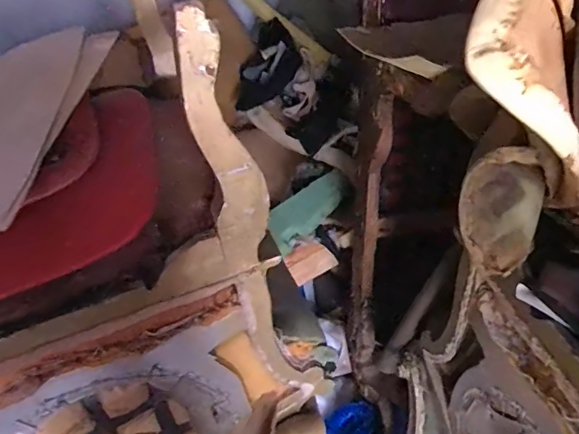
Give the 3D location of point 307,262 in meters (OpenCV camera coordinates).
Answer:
(0.058, 0.144, 1.485)

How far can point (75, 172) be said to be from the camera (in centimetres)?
60.1

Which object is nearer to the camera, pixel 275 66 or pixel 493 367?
pixel 493 367

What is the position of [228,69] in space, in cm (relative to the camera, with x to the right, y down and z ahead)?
(-21.1, -51.6, 164.2)

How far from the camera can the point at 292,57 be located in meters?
1.653

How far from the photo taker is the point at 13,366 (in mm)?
597

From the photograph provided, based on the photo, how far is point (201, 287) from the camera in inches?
25.71

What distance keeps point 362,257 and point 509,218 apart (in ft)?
2.334

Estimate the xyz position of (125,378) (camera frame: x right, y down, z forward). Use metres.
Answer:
(-0.233, 0.230, 0.681)

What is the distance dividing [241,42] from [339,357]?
1.113 m

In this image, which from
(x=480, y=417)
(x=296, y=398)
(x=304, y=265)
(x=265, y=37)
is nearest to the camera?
(x=480, y=417)

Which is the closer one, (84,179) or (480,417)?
(84,179)

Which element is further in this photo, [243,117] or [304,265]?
[243,117]

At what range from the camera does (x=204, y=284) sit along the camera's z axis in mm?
652

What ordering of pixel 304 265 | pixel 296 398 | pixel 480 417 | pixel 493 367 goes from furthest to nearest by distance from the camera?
pixel 304 265
pixel 296 398
pixel 480 417
pixel 493 367

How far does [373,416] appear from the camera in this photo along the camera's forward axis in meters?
1.322

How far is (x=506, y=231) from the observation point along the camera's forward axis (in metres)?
0.498

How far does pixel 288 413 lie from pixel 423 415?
0.297 meters

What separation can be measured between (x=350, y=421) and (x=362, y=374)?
14.0 centimetres

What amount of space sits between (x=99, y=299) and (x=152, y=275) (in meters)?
0.067

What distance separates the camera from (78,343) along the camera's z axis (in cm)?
61.3

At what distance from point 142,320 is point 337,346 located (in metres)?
0.955

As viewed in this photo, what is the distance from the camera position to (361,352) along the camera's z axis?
4.407 ft
